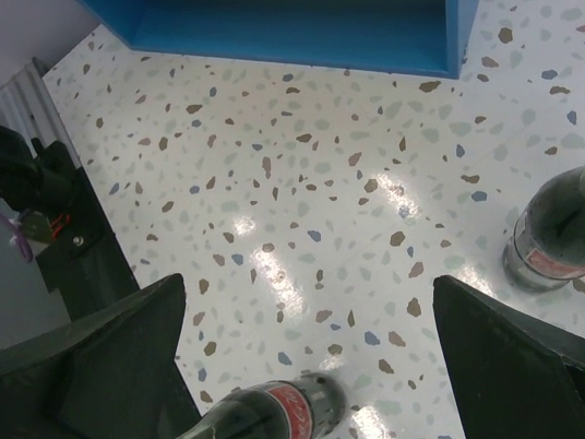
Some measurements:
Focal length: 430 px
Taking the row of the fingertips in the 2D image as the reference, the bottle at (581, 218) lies above it.
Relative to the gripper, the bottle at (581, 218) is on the right.
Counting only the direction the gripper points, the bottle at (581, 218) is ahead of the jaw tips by 0.072 m.
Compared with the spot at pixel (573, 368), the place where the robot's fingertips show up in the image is higher.
